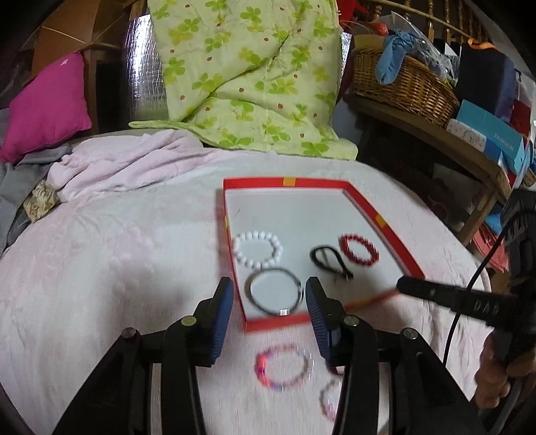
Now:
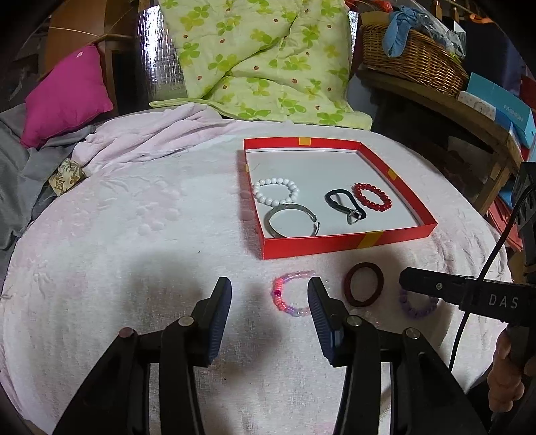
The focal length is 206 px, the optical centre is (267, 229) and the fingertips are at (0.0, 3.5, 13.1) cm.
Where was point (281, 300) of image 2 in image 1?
[265, 376]
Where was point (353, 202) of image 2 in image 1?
[339, 261]
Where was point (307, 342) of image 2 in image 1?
[292, 415]
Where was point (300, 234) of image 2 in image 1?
[283, 305]
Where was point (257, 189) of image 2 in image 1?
[237, 246]
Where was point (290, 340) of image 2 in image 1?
[275, 414]
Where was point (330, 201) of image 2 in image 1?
[316, 261]
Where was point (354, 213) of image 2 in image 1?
[341, 275]
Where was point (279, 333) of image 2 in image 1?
[264, 408]
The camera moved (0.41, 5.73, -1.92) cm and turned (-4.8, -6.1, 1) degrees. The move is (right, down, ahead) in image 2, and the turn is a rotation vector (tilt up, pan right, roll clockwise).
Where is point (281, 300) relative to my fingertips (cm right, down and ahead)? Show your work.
Same point in image 1: (265, 376)
Lens distortion: too large to triangulate
Depth ≈ 18.5 cm
Right of the camera ≈ 1.3 cm
Down from the camera ≈ 6.6 cm
From the fingertips = (right, down, depth) - fingertips = (1.3, 6.6, 18.5) - (0.0, 3.5, 13.1) = (1.3, 3.1, 5.4) cm
If I closed now, would that point be between the fingertips? no
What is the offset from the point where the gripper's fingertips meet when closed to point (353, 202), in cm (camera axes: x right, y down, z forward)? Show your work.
Same point in image 1: (339, 261)
Lens distortion: too large to triangulate
Depth ≈ 27.8 cm
Right of the camera ≈ 12.4 cm
Down from the camera ≈ -3.9 cm
From the fingertips = (right, down, depth) - fingertips = (12.4, -3.9, 27.8) - (0.0, 3.5, 13.1) = (12.4, -7.4, 14.7) cm
If I closed now, would that point be between the fingertips? no
